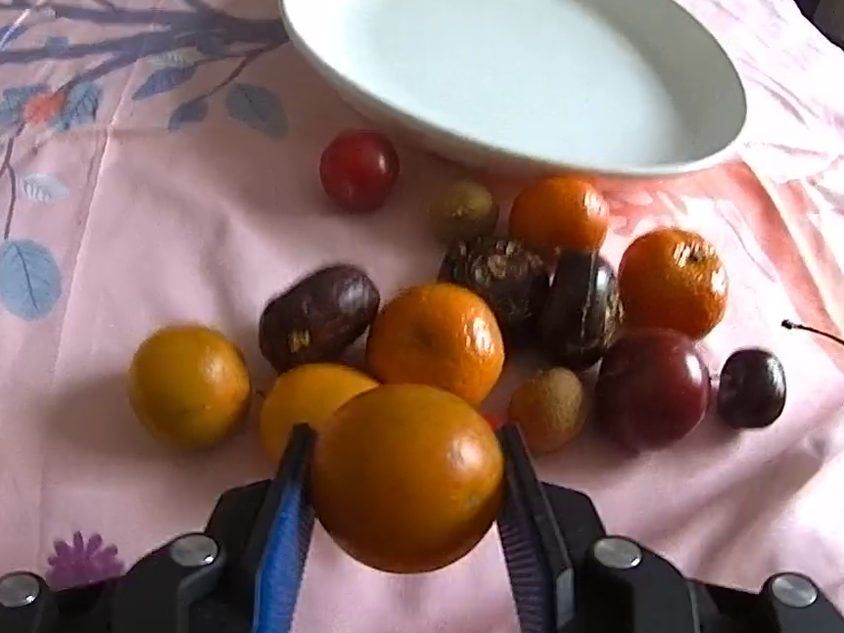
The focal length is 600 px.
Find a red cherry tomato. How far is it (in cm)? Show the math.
Position in the image: (361, 165)
Edges: (359, 129), (359, 210)
Apparent size = 210 − 129 = 81 px
Physical size ≈ 3.1 cm
Depth = focal length × physical size ÷ apparent size = 600 × 3.1 ÷ 81 = 23.0 cm
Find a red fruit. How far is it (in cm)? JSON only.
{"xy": [655, 382], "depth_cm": 17.1}
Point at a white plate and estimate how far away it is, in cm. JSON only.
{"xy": [513, 50], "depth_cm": 31.1}
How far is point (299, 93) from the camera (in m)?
0.275
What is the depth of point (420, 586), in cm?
15.2
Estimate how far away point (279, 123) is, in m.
0.260
